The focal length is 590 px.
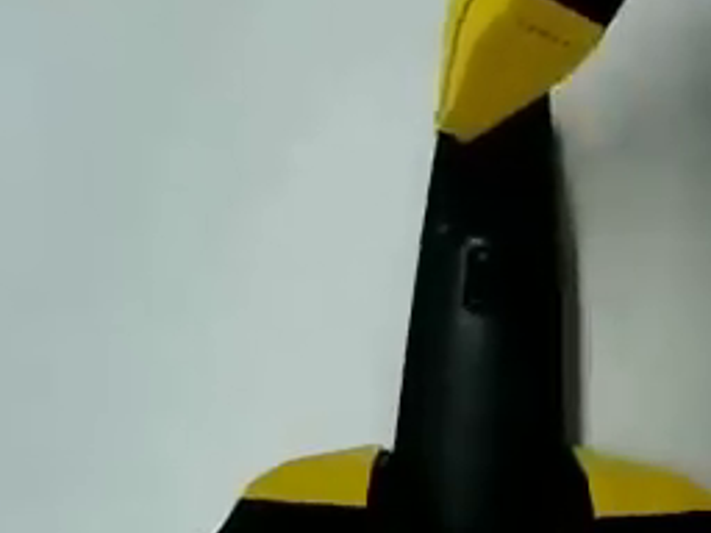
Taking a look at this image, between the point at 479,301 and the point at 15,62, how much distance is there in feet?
1.043

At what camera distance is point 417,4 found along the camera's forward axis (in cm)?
25.7

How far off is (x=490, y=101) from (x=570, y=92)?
85 millimetres

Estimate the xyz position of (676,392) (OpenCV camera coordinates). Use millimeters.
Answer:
(77, 35, 129)

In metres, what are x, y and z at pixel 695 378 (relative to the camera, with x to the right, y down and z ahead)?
(0.084, 0.032, 0.130)

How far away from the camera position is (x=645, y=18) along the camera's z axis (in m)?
0.224

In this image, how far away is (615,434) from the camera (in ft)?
0.419

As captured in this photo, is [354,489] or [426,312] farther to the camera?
[426,312]

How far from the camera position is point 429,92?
0.215 m

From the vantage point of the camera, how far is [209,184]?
206 millimetres

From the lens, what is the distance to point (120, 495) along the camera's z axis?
143mm

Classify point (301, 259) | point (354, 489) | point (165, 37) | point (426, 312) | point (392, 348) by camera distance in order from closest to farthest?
point (354, 489) < point (426, 312) < point (392, 348) < point (301, 259) < point (165, 37)

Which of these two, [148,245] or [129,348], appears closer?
[129,348]

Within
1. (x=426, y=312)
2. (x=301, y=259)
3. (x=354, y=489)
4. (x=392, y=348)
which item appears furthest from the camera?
(x=301, y=259)

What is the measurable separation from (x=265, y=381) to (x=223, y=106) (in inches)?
4.88

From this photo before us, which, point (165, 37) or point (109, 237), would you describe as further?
point (165, 37)

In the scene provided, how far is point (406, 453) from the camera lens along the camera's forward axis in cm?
11.7

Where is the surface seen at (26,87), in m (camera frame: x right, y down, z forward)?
(-0.186, -0.085, 0.277)

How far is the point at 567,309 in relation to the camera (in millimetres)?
151

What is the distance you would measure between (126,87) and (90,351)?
0.456 feet

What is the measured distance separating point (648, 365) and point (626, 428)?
0.74 inches

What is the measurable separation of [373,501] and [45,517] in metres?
0.109

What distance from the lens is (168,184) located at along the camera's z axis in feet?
0.689
